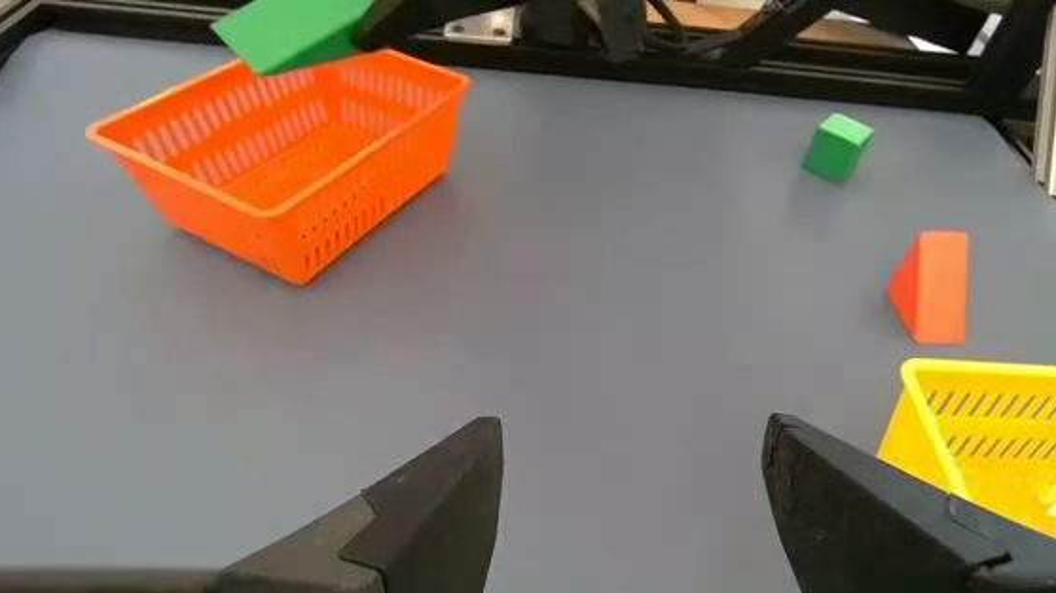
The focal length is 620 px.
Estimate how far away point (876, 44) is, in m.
0.53
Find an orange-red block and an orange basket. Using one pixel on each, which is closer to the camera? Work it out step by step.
Orange-red block: at (926, 290), depth ~ 31.9 cm
Orange basket: at (273, 160), depth ~ 36.2 cm
Depths: 31.9 < 36.2
Answer: orange-red block
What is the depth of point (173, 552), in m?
0.22
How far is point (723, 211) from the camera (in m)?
0.38
